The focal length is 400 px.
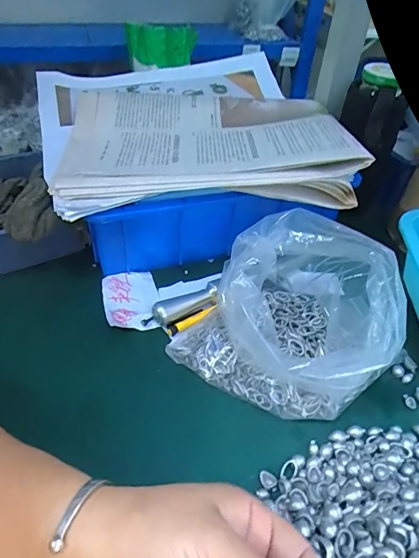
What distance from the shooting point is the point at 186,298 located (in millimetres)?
379

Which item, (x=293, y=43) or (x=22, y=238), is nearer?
(x=22, y=238)

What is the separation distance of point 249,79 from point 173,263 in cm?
27.2

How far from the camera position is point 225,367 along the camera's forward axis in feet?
1.07

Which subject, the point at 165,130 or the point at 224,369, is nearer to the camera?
the point at 224,369

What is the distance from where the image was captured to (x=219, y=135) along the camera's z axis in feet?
1.36

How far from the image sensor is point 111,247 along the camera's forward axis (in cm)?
38.5

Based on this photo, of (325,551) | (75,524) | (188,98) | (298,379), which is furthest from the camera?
(188,98)

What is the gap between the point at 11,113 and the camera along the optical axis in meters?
2.18

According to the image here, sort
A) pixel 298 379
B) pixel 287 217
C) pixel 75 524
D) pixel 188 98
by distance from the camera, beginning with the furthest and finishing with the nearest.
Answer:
pixel 188 98 > pixel 287 217 > pixel 298 379 > pixel 75 524

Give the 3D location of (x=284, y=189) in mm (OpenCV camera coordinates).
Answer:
(68, -81, 365)

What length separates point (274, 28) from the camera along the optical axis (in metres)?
1.51

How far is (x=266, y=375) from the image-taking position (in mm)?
320

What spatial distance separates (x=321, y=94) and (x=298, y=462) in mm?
404

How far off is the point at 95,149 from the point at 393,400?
35.5 cm

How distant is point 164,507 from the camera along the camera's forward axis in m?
0.18

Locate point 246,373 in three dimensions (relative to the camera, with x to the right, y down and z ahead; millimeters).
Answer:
(30, 76, 326)

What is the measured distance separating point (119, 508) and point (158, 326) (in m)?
0.20

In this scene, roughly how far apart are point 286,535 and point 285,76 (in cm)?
190.4

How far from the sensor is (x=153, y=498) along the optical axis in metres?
0.18

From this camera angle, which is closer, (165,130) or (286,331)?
(286,331)

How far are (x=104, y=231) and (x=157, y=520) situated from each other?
256 millimetres

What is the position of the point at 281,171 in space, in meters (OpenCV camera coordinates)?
(0.063, -0.093, 0.353)
